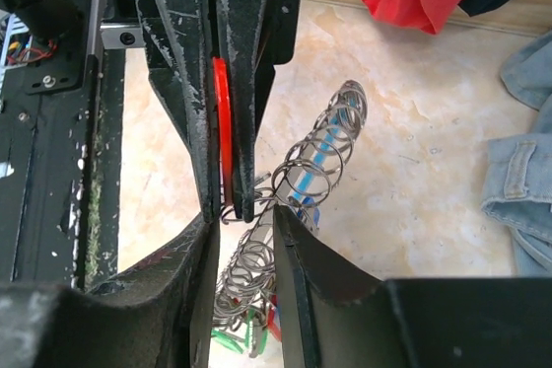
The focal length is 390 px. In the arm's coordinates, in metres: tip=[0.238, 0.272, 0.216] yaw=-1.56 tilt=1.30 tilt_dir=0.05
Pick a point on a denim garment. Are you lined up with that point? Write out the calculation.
Denim garment: pixel (530, 166)
Where the gripper would land, going straight down: (248, 212)
Error right in the image ~ 0.188 m
Error up in the image ~ 0.067 m
Image right, in the arm's axes = (cos(yaw), sin(yaw)) = (cos(-1.56), sin(-1.56)) = (0.011, -1.000)
Image up, in the arm's axes = (-sin(yaw), cos(yaw)) = (1.000, 0.011)
Move = error right * image right + error up * image up = 0.188 * (0.011, -1.000) + 0.067 * (1.000, 0.011) = (0.069, -0.187) m
Goal = tip + move = (0.238, 0.272) + (0.069, -0.187) = (0.307, 0.085) m
Length of the move = sqrt(0.069**2 + (-0.187)**2) = 0.199 m
Lined up (within 0.02 m)? 0.199 >= 0.02, so no
